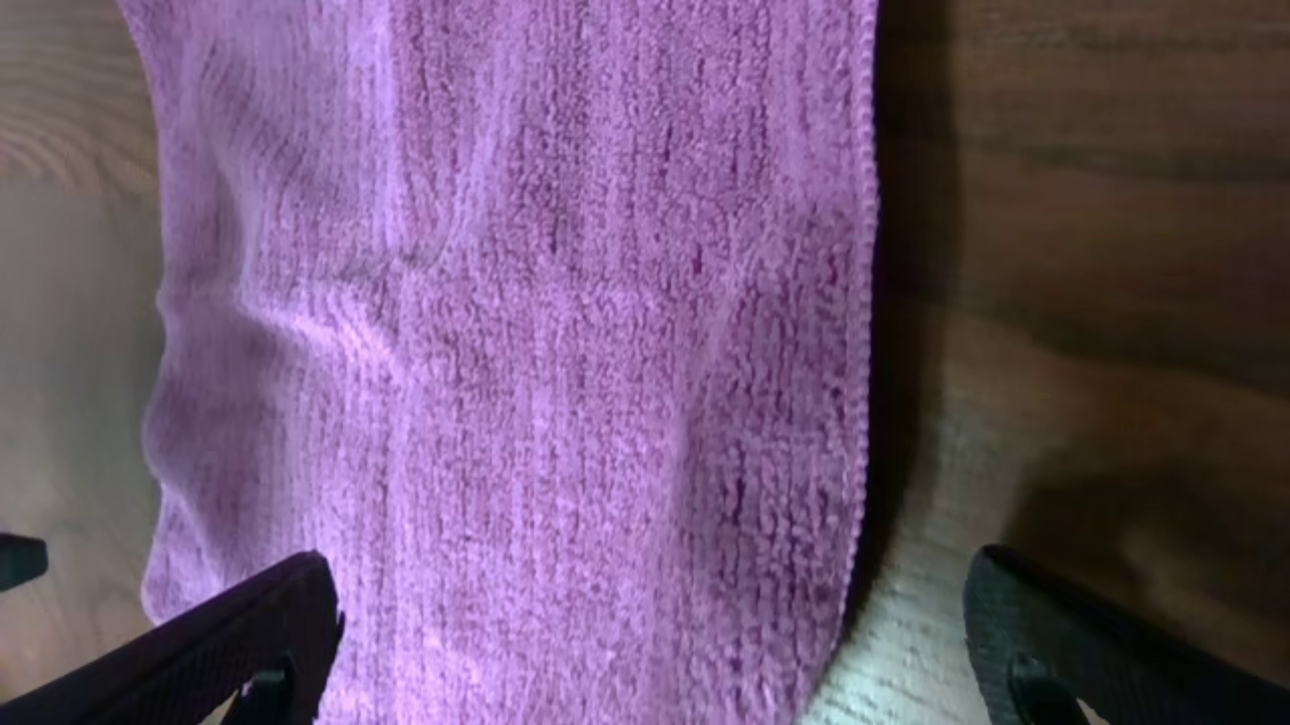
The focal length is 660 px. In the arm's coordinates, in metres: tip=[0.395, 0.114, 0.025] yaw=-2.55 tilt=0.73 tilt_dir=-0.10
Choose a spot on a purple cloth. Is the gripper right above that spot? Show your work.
Purple cloth: pixel (521, 200)
Going straight down, the gripper lands at: (717, 559)
Error right in the picture ≈ -0.059 m
Error up in the picture ≈ 0.073 m
Picture right, in the arm's axes = (cos(yaw), sin(yaw)) = (cos(-2.55), sin(-2.55)) = (-0.830, -0.558)
Picture up, in the arm's axes = (-sin(yaw), cos(yaw)) = (0.558, -0.830)
Move = error right × picture right + error up × picture up = -0.059 × (-0.830, -0.558) + 0.073 × (0.558, -0.830) = (0.090, -0.028) m
New position = tip + move = (0.395, 0.114) + (0.090, -0.028) = (0.485, 0.086) m
Distance to move = √(0.090² + (-0.028)²) = 0.094 m
Lined up (within 0.02 m)? 0.094 ≥ 0.02, so no
